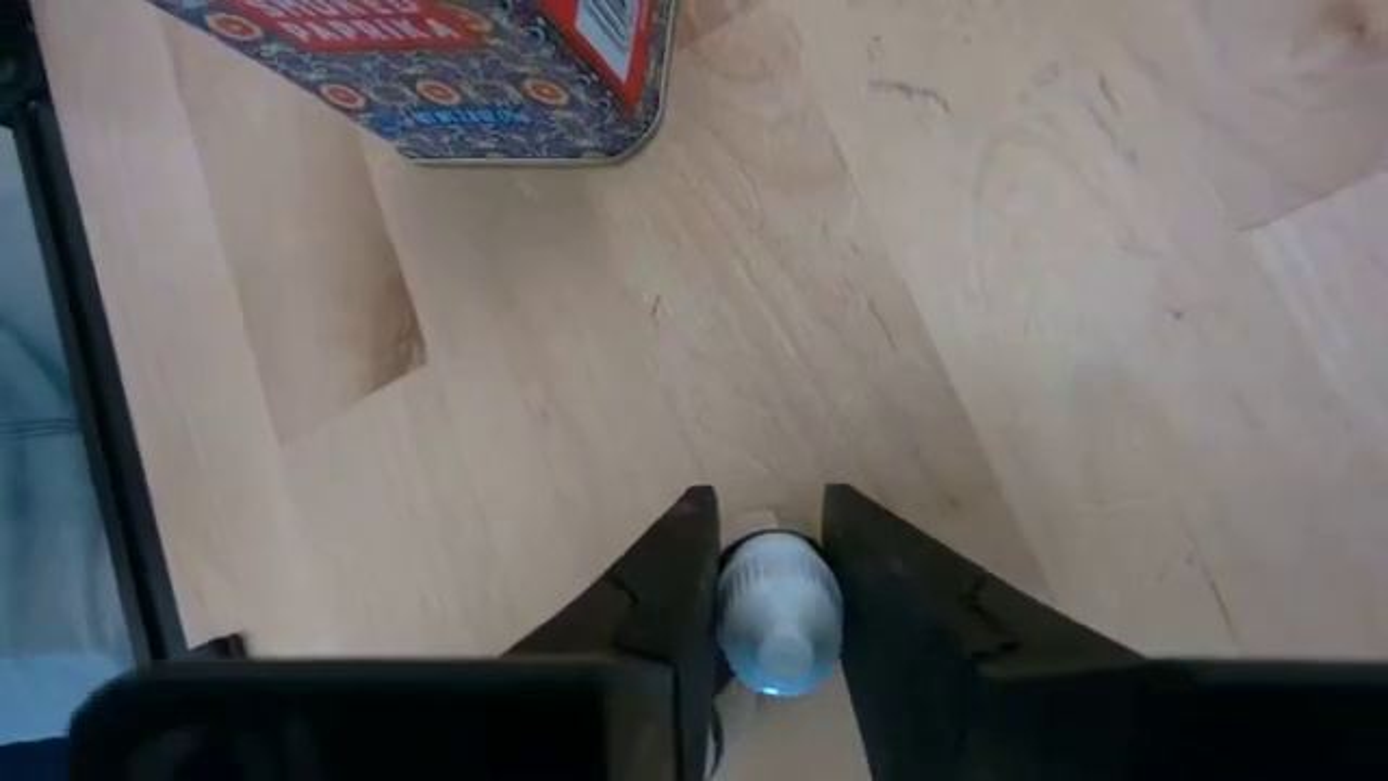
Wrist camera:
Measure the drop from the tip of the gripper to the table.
0.8 in
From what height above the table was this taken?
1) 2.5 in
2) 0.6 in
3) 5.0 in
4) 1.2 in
3)
